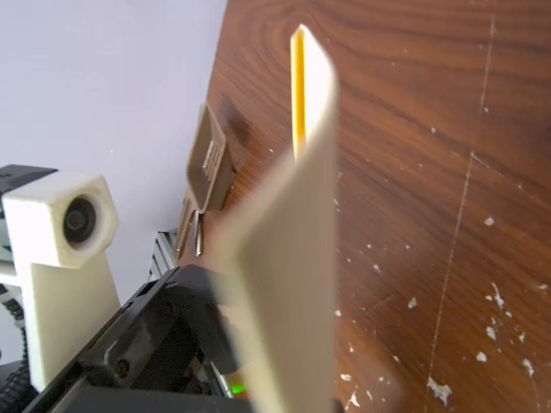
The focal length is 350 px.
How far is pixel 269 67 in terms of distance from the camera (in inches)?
15.61

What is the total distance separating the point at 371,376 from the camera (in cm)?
22.3

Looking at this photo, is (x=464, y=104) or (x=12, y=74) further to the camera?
(x=12, y=74)

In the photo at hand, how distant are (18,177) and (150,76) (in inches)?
15.32

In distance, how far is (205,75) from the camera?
537 millimetres

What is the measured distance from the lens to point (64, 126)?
1.611 ft

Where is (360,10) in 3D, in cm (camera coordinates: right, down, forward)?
(7.2, -15.1, 29.3)

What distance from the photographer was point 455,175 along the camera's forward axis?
0.198 m

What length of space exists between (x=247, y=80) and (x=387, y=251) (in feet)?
0.951

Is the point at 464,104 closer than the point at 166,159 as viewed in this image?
Yes

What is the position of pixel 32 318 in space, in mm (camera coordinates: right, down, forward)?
(-98, 43, 149)

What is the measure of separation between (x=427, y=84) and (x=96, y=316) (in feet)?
0.746

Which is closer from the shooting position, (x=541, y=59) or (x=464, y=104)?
(x=541, y=59)

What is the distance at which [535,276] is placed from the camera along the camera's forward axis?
0.517ft

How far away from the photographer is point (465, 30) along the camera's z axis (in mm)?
209

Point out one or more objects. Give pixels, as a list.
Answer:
- envelope (295, 285)

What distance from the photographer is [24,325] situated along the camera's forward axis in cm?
16.5

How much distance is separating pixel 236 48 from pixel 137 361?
404 millimetres
